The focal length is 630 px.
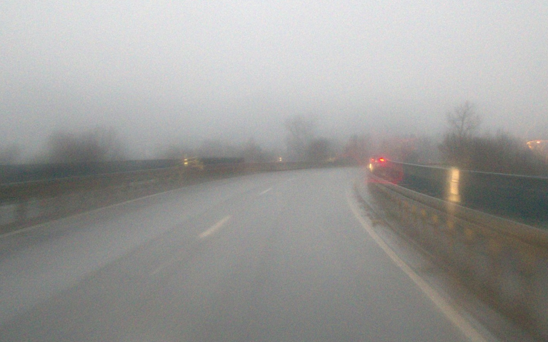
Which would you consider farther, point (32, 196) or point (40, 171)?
point (40, 171)

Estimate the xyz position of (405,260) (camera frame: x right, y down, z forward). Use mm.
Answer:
(1965, 1277, 9479)

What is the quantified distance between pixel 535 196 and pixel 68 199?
40.3ft

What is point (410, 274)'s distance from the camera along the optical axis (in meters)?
8.61

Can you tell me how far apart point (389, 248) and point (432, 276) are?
249 cm

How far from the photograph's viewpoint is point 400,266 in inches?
363

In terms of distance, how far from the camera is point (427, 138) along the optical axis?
34.3 ft

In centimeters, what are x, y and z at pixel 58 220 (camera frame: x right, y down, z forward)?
(-455, 100, 1348)

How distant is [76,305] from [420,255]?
564 centimetres

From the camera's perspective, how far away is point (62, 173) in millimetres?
19381

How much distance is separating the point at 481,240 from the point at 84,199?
39.8ft

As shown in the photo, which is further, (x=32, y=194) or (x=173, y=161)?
(x=173, y=161)

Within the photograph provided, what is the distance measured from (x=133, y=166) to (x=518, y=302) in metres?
21.8

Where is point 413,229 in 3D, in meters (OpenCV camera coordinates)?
(2.30, 0.92, 10.46)

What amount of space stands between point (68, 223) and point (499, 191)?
29.0 ft

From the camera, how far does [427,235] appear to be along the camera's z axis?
1056 centimetres

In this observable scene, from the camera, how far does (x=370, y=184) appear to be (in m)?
28.8

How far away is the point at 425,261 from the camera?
29.7 feet

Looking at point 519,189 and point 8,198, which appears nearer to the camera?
point 519,189

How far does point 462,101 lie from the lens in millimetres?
10323

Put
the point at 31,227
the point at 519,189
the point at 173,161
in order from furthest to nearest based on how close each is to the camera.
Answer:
1. the point at 173,161
2. the point at 31,227
3. the point at 519,189

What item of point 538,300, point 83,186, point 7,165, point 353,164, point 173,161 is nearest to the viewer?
point 538,300

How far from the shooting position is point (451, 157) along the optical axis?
34.3 ft
